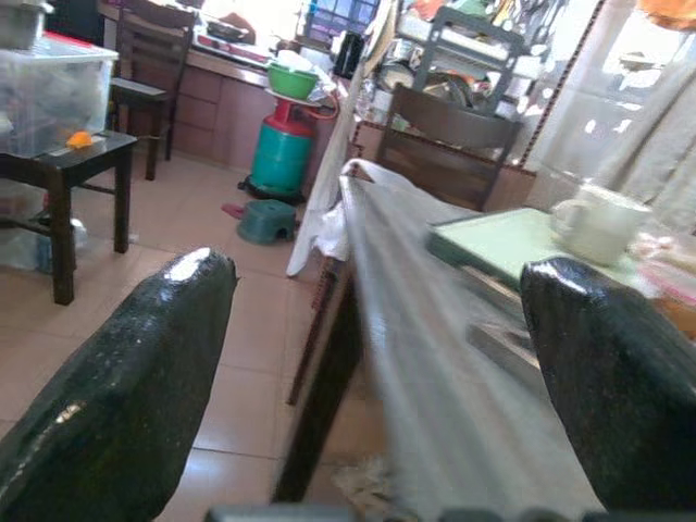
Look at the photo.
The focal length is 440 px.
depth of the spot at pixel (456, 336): 32.7 cm
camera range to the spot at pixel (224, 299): 9.7 cm
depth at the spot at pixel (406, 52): 129.6 cm
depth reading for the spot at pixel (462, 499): 20.2 cm
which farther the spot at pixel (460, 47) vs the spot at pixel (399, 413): the spot at pixel (460, 47)
